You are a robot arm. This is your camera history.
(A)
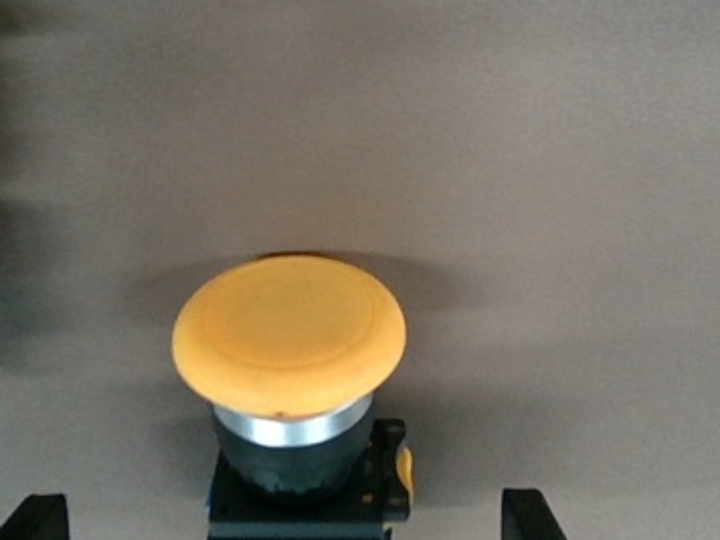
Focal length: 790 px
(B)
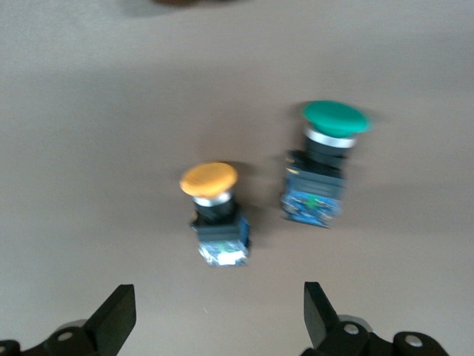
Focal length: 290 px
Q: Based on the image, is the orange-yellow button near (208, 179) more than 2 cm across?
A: Yes.
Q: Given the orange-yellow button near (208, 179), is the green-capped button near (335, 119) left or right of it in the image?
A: Right.
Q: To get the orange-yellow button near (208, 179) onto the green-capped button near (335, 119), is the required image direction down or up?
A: Up.
